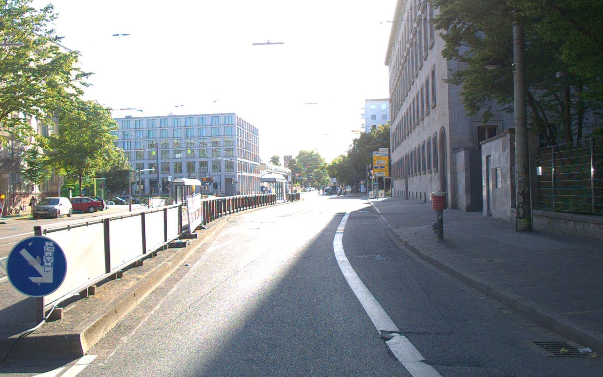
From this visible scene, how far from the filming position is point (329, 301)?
773 cm

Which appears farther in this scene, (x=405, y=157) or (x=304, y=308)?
(x=405, y=157)

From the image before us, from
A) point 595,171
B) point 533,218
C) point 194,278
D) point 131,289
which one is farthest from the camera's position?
point 533,218

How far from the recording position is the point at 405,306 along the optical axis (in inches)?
293

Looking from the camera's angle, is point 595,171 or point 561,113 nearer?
point 595,171

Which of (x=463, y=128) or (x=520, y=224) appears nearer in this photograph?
(x=520, y=224)

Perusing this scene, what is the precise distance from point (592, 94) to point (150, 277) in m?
9.62

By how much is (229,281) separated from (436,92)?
96.6ft

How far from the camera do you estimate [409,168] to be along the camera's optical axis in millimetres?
56744

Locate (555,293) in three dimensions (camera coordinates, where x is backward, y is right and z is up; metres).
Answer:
(-7.58, 3.42, -1.34)

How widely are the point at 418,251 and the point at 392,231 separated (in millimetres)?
6009

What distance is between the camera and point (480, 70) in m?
17.4

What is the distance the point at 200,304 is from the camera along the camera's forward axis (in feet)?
24.8

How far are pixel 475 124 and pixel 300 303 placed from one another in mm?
26148

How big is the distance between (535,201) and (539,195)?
12.1 inches

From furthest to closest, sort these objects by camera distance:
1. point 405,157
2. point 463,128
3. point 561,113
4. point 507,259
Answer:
point 405,157, point 463,128, point 561,113, point 507,259

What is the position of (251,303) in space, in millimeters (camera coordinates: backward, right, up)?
(-7628, -687, -1490)

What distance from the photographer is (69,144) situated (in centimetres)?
5485

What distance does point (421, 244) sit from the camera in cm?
1407

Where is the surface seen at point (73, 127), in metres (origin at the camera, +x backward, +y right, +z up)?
(-57.29, -23.42, 5.95)

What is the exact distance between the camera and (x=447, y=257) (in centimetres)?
1152

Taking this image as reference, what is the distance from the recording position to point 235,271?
1060cm

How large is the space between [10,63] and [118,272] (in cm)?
2437
